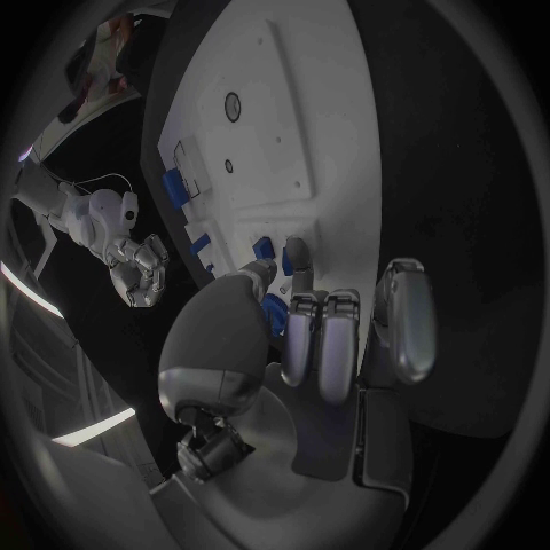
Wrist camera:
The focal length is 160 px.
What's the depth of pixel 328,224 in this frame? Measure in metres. ~0.124 m
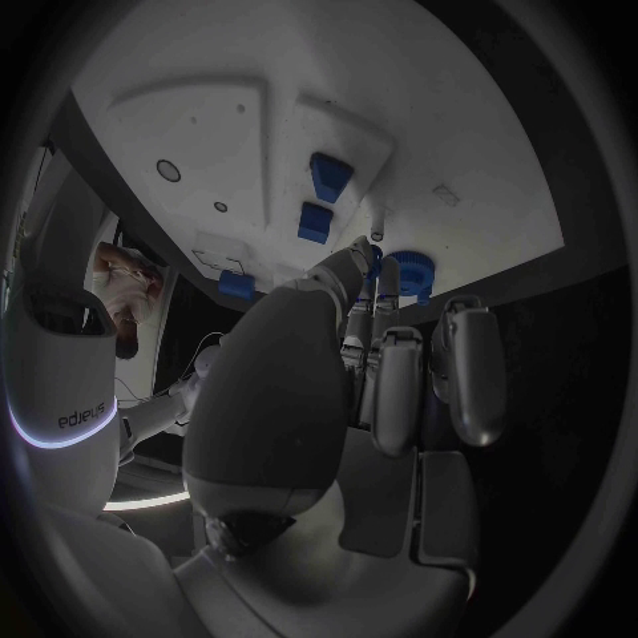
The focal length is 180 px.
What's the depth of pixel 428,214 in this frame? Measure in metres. ~0.109 m
